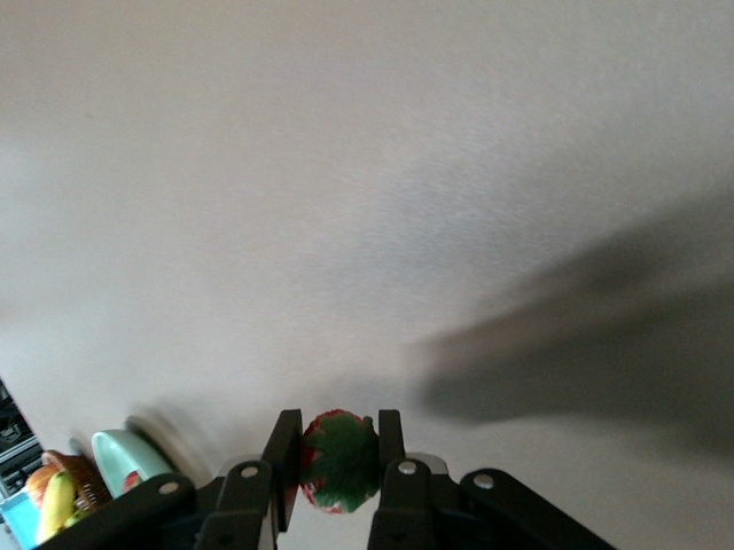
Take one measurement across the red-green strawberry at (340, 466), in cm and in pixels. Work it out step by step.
True size ≈ 3.1 cm
Opposite edges: (340, 409), (340, 512)
Apparent size = 512 − 409 = 103 px
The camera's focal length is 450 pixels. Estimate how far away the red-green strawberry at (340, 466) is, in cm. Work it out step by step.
Depth = focal length × true size / apparent size = 450 × 3.1 / 103 = 13.5 cm
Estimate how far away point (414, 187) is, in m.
0.14
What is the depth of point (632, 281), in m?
0.11
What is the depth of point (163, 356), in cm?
32.4
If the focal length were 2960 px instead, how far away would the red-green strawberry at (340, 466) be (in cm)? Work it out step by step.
Depth = focal length × true size / apparent size = 2960 × 3.1 / 103 = 89.1 cm
